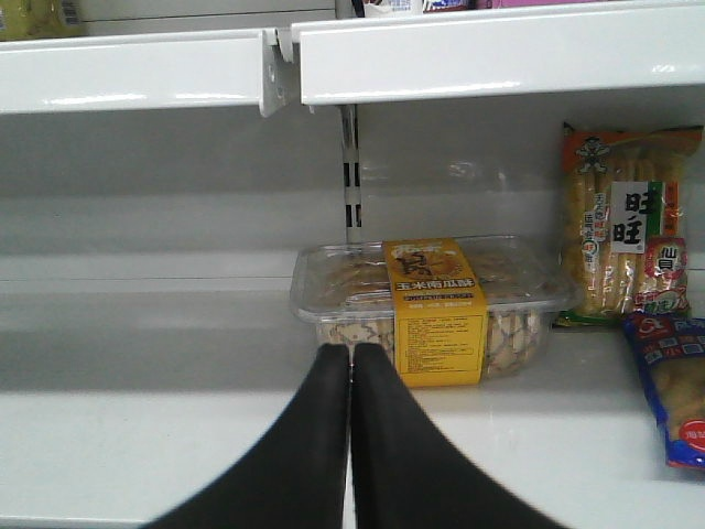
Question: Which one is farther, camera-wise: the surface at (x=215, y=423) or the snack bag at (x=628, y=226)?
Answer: The snack bag at (x=628, y=226).

